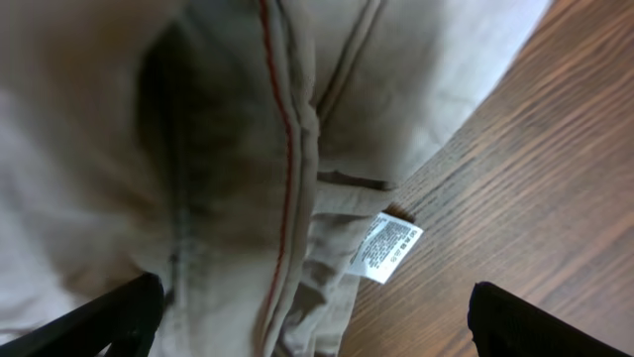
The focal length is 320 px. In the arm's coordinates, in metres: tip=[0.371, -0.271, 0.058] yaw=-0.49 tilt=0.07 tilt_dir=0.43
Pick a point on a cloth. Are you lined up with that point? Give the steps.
Cloth: at (223, 124)
Going straight down, the gripper lands at: (311, 205)
Error right in the image ~ -0.036 m
Error up in the image ~ 0.036 m
Image right, in the arm's axes = (cos(yaw), sin(yaw)) = (cos(-0.49), sin(-0.49)) = (0.882, -0.471)
Image up, in the arm's axes = (-sin(yaw), cos(yaw)) = (0.471, 0.882)
Move = error right * image right + error up * image up = -0.036 * (0.882, -0.471) + 0.036 * (0.471, 0.882) = (-0.015, 0.049) m
Target = tip + move = (0.371, -0.271) + (-0.015, 0.049) = (0.356, -0.222) m
Distance to move = sqrt((-0.015)**2 + 0.049**2) = 0.051 m
Lined up (within 0.02 m)? 0.051 >= 0.02, so no
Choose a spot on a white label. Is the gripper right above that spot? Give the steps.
White label: at (392, 237)
Going straight down, the gripper lands at: (311, 205)
Error right in the image ~ 0.042 m
Error up in the image ~ -0.024 m
Image right, in the arm's axes = (cos(yaw), sin(yaw)) = (cos(-0.49), sin(-0.49)) = (0.882, -0.471)
Image up, in the arm's axes = (-sin(yaw), cos(yaw)) = (0.471, 0.882)
Move = error right * image right + error up * image up = 0.042 * (0.882, -0.471) + (-0.024) * (0.471, 0.882) = (0.026, -0.041) m
Target = tip + move = (0.371, -0.271) + (0.026, -0.041) = (0.397, -0.312) m
Distance to move = sqrt(0.026**2 + (-0.041)**2) = 0.049 m
Lined up (within 0.02 m)? 0.049 >= 0.02, so no
